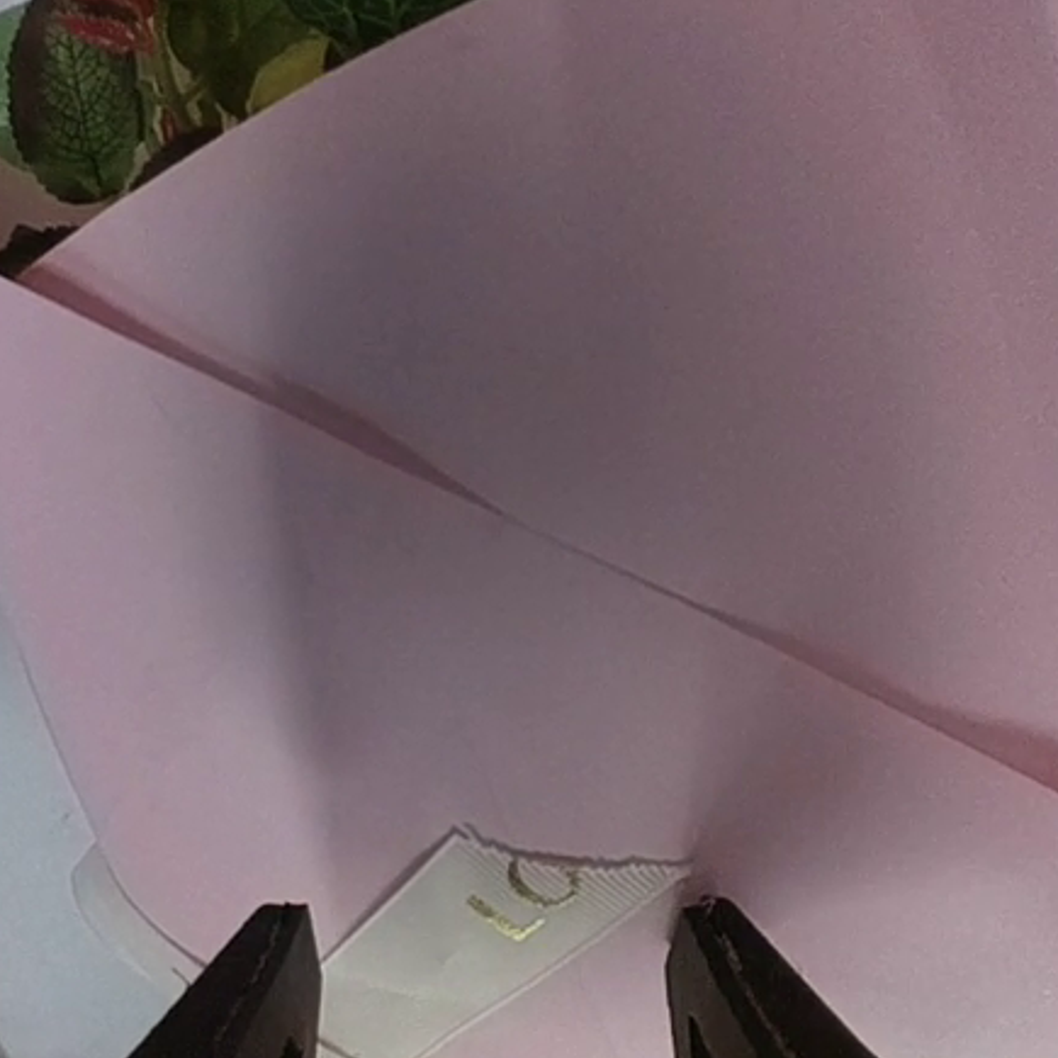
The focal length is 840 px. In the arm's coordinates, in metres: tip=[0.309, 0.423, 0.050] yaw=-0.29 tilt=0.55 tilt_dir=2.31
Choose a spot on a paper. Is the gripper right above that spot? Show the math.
Paper: pixel (704, 424)
Going straight down, the gripper lands at: (537, 905)
Gap right in the picture ≈ 0.018 m
Gap up in the picture ≈ 0.063 m
Picture right, in the arm's axes = (cos(yaw), sin(yaw)) = (cos(-0.29), sin(-0.29)) = (0.958, -0.286)
Picture up, in the arm's axes = (-sin(yaw), cos(yaw)) = (0.286, 0.958)
Move = gap right * picture right + gap up * picture up = 0.018 * (0.958, -0.286) + 0.063 * (0.286, 0.958) = (0.035, 0.055) m
Goal = tip + move = (0.309, 0.423) + (0.035, 0.055) = (0.344, 0.478) m
Length of the move = sqrt(0.035^2 + 0.055^2) = 0.065 m
Lined up (within 0.02 m)? 0.065 >= 0.02, so no
